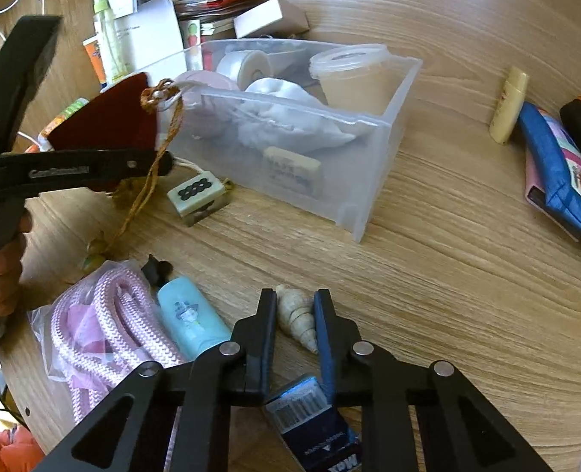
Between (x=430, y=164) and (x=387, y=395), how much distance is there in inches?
8.06

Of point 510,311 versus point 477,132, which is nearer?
point 510,311

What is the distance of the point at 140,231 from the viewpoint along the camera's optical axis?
0.163 meters

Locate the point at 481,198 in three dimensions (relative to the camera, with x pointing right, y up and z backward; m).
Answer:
(0.158, 0.030, -0.176)

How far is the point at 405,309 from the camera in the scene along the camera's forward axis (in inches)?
4.95

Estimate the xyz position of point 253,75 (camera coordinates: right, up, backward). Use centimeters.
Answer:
(-3.6, 15.5, -22.2)

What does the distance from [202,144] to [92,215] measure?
0.113 m

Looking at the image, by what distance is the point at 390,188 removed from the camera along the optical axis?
0.599 feet

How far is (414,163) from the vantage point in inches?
7.94

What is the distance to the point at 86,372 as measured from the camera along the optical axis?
80 mm

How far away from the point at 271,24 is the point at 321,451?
1.241 ft

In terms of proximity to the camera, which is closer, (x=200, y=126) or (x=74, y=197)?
(x=200, y=126)

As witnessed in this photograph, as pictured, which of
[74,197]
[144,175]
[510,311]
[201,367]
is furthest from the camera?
[74,197]

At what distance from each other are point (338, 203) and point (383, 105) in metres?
0.102

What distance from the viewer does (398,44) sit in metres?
0.252

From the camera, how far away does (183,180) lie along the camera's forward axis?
0.637 feet

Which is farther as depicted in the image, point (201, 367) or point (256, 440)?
point (256, 440)

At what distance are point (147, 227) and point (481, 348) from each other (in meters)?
0.221

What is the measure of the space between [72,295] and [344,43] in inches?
15.43

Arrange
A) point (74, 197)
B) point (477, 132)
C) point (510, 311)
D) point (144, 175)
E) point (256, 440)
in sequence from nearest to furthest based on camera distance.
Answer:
point (256, 440)
point (510, 311)
point (144, 175)
point (74, 197)
point (477, 132)

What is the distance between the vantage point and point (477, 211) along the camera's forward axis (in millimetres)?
167

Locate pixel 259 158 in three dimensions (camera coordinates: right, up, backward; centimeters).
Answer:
(-1.9, 4.6, -15.1)

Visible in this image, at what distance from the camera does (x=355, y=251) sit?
5.89 inches
